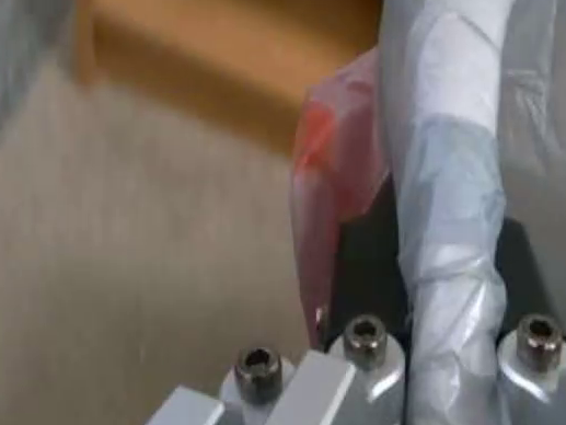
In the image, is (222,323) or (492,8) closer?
(492,8)

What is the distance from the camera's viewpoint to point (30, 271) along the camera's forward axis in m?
0.40

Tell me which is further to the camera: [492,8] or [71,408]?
[71,408]

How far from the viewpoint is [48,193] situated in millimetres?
430

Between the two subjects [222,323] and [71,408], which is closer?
[71,408]

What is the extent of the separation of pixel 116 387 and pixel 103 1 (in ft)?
0.70

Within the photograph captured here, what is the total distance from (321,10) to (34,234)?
0.28m

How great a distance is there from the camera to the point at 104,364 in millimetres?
385

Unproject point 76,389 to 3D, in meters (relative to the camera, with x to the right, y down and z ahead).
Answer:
(-0.130, 0.085, 0.373)

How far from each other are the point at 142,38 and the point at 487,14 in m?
0.38

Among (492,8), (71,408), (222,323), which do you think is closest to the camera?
(492,8)

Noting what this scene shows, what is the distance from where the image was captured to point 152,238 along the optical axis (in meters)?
0.44

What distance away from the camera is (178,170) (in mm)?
471

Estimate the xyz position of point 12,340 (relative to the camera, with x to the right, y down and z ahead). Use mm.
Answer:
(-169, 61, 376)

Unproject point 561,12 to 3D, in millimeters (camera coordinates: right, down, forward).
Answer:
(67, -36, 120)

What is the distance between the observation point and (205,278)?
1.425 feet

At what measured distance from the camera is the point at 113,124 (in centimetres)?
47.4

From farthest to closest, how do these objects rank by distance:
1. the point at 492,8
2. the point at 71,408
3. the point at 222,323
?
the point at 222,323
the point at 71,408
the point at 492,8

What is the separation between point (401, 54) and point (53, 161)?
39.0 centimetres

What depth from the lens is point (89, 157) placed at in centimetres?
45.4

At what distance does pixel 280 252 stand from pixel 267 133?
0.08 metres

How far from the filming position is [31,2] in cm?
50.9

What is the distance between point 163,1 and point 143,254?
152 mm
